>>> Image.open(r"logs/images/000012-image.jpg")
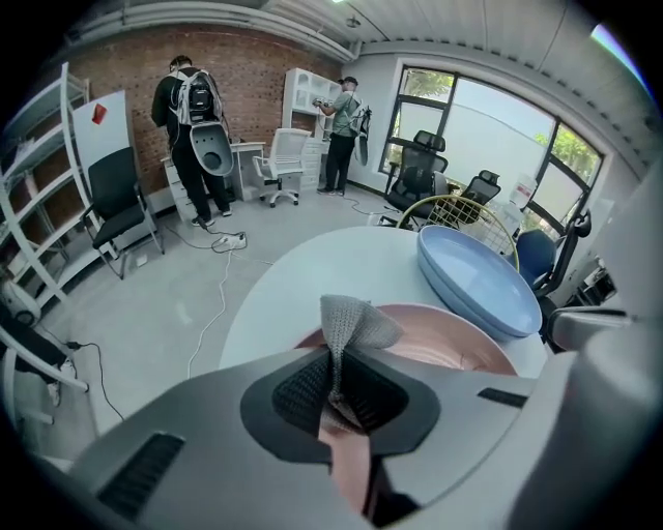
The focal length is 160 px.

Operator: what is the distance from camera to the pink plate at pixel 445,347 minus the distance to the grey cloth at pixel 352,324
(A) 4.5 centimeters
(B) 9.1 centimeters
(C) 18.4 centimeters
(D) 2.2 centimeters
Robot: (A)
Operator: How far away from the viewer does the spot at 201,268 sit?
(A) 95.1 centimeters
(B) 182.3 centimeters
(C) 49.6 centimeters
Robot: (A)
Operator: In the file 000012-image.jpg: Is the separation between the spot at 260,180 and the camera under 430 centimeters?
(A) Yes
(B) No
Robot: (A)
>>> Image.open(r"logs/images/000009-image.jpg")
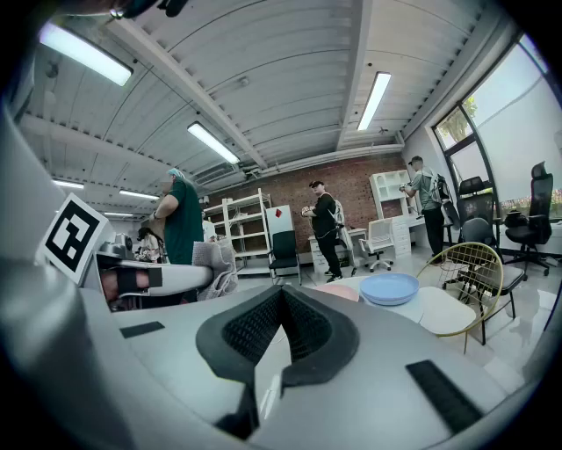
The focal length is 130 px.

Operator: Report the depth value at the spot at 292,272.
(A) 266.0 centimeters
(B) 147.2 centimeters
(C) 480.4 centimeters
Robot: (A)
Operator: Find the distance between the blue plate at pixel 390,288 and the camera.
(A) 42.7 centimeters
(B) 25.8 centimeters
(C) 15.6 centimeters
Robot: (A)
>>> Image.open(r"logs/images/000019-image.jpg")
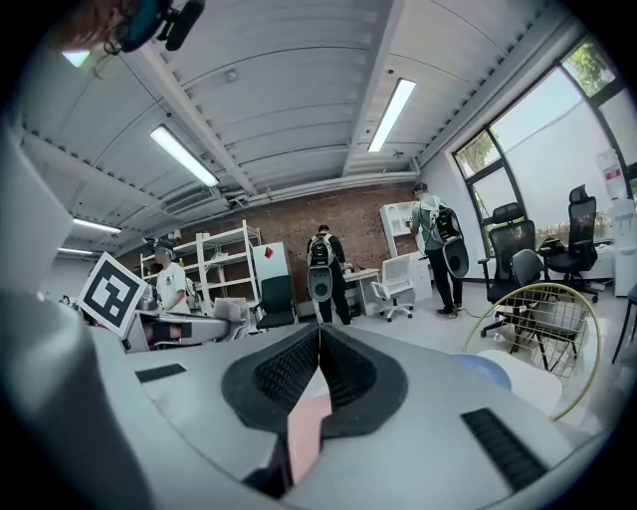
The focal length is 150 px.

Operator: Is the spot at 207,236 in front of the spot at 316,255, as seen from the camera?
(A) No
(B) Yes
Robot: (A)
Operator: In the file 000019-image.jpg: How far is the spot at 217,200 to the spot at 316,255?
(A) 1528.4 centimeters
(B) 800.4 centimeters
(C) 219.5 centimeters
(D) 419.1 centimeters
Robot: (C)
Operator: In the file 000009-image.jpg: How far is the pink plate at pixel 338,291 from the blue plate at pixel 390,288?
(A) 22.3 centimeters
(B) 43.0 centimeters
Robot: (A)
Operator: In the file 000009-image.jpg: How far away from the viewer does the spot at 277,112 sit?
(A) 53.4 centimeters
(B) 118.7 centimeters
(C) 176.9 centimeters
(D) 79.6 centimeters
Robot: (C)
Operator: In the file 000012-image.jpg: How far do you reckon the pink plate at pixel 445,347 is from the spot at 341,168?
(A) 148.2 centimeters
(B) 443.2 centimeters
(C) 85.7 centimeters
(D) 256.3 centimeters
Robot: (D)
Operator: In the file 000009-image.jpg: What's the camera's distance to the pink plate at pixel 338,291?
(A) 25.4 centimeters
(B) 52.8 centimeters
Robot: (B)
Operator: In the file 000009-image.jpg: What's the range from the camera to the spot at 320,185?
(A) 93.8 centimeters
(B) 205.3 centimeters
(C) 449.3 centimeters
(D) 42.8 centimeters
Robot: (B)
